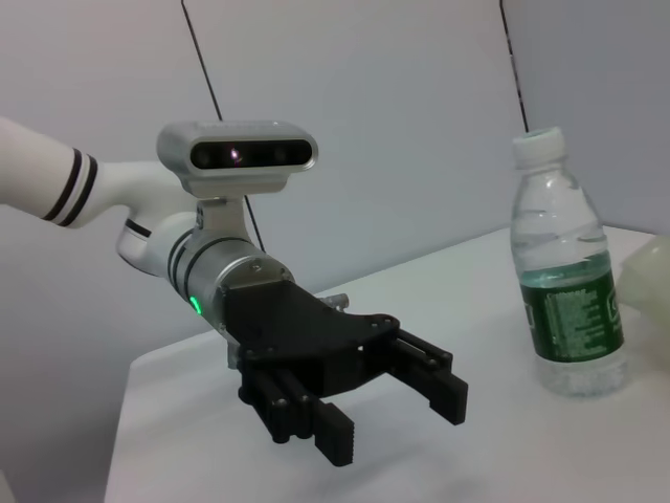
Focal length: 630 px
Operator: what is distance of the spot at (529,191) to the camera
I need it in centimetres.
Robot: 41.6
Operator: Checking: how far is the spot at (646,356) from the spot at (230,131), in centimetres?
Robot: 33.4
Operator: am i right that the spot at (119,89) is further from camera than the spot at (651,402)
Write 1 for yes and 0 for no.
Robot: 1
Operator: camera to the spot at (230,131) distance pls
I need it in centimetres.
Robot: 36.9
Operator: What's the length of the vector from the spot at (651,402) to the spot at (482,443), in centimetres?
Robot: 11.0
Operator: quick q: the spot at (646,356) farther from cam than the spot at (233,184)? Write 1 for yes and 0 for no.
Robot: 1
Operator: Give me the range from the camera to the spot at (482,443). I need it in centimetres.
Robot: 41.3
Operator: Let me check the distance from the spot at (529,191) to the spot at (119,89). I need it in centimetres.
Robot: 54.3
